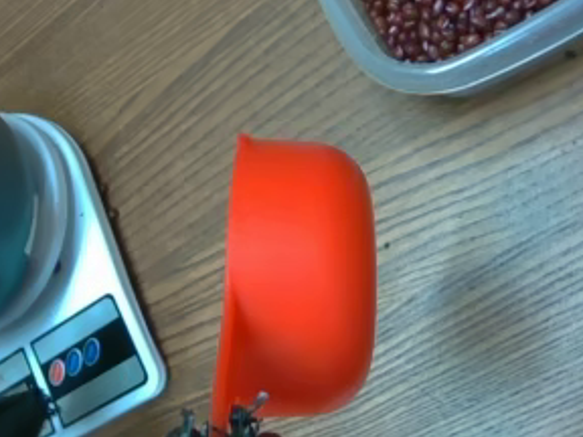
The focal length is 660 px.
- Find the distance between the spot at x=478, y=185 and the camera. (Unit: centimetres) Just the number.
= 32.1
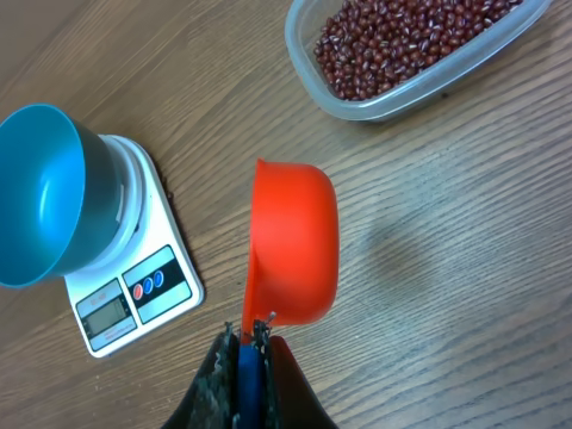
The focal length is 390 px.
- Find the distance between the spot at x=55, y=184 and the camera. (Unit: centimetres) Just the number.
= 40.2
